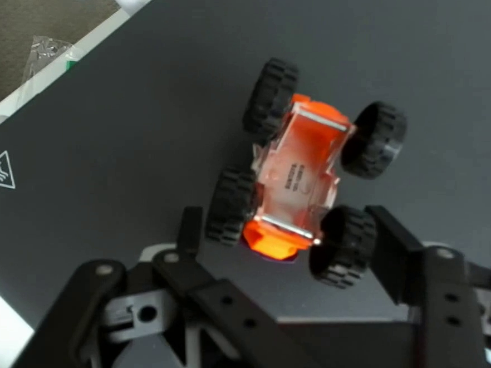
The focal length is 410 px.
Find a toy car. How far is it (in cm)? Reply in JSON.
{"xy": [273, 196], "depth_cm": 14.2}
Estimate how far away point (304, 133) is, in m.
0.147
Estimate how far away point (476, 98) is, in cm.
19.4
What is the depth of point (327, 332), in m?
0.093
